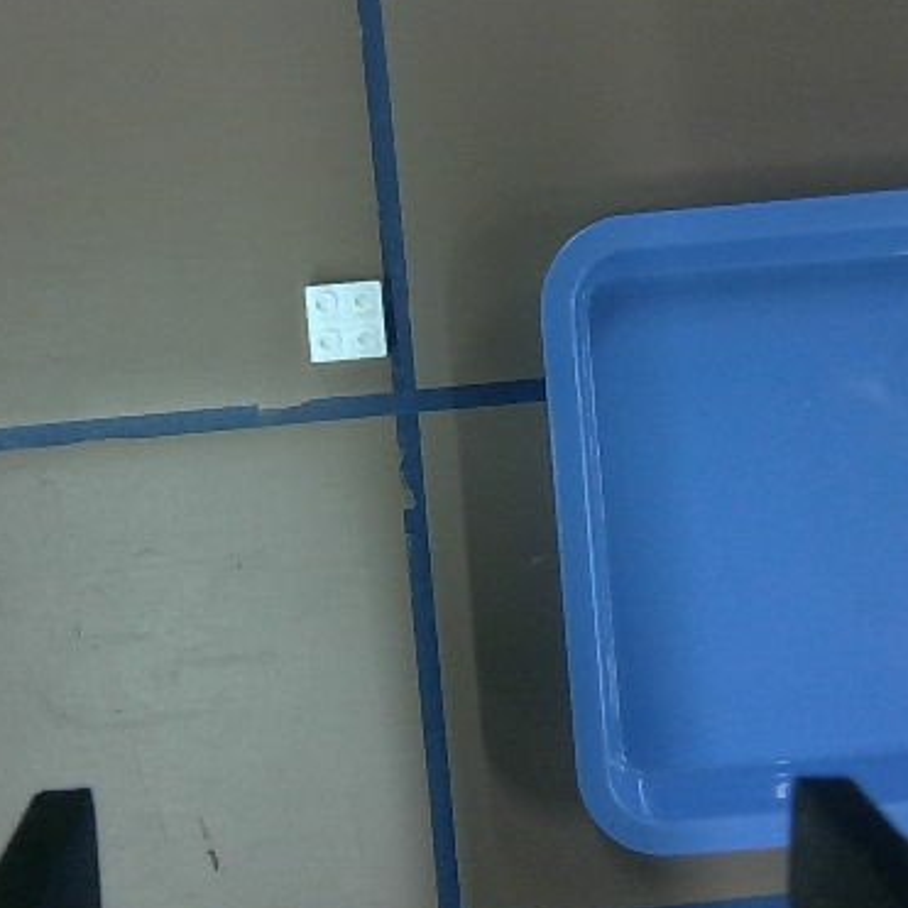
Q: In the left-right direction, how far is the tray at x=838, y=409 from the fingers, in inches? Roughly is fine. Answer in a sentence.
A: The sideways correction needed to align the end effector with the tray at x=838, y=409 is 8 in right.
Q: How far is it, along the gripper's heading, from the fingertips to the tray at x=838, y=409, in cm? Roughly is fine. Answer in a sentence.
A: The tray at x=838, y=409 lies ahead of the gripper tips, along the gripper axis, by 33 cm.
